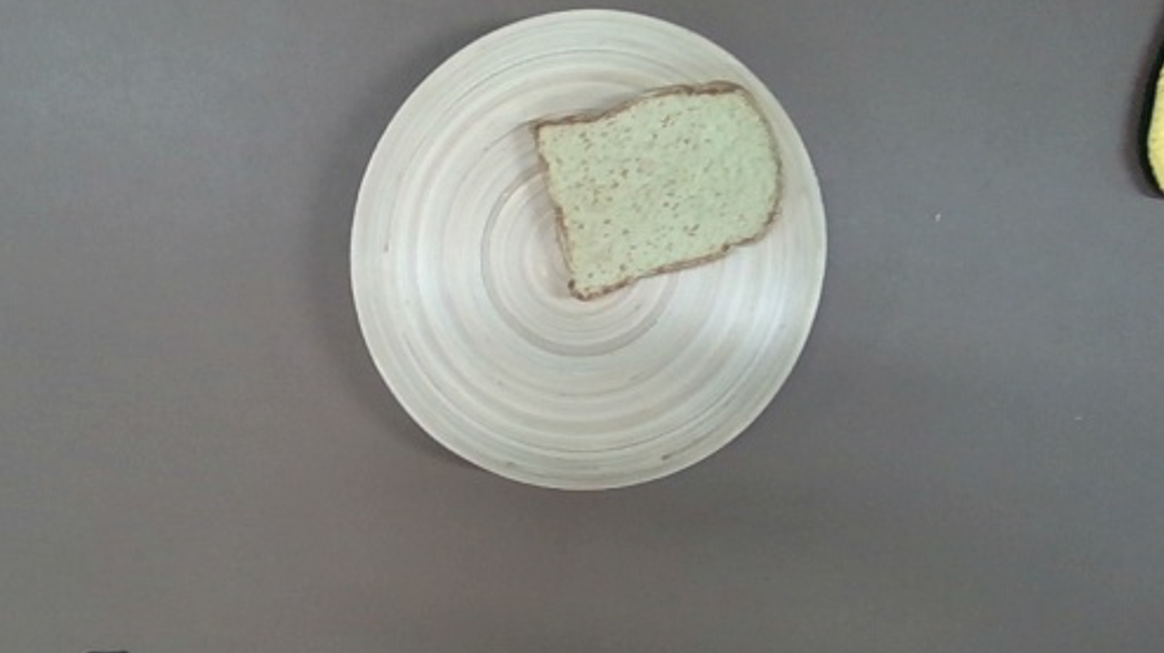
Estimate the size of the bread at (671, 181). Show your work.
Physical span: about 14.1 cm
Opposite edges: (556, 212), (779, 154)
Apparent span = sqrt((779 - 556)^2 + (212 - 154)^2) = 230 px
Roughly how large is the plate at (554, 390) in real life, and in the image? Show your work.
Physical span: about 29.9 cm
Opposite edges: (589, 10), (589, 489)
Apparent span = 489 - 10 = 479 px
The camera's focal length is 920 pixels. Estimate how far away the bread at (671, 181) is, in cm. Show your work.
Distance = focal length * physical span / apparent span = 920 * 14.1 / 230 = 56.4 cm
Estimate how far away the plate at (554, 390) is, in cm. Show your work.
Distance = focal length * physical span / apparent span = 920 * 29.9 / 479 = 57.4 cm
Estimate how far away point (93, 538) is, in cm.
62.4
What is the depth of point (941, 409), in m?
0.66
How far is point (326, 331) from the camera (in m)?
0.61
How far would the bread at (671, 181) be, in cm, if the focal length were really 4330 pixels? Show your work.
Distance = focal length * physical span / apparent span = 4330 * 14.1 / 230 = 265.4 cm
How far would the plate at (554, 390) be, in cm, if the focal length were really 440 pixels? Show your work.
Distance = focal length * physical span / apparent span = 440 * 29.9 / 479 = 27.5 cm
